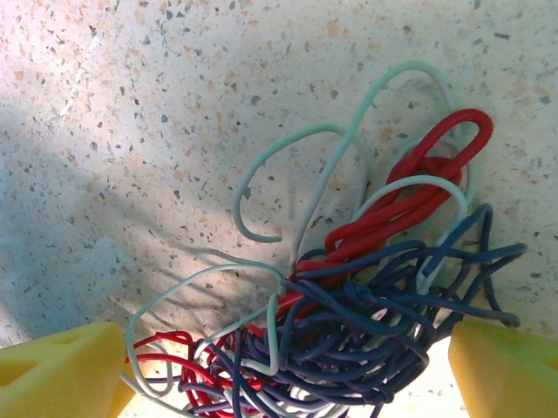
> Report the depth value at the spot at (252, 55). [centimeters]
10.0cm.
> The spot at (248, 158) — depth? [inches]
4.3in from the camera.
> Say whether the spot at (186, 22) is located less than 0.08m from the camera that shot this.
no
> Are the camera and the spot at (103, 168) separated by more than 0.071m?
yes
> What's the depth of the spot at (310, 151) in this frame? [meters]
The spot at (310, 151) sits about 0.101m away.
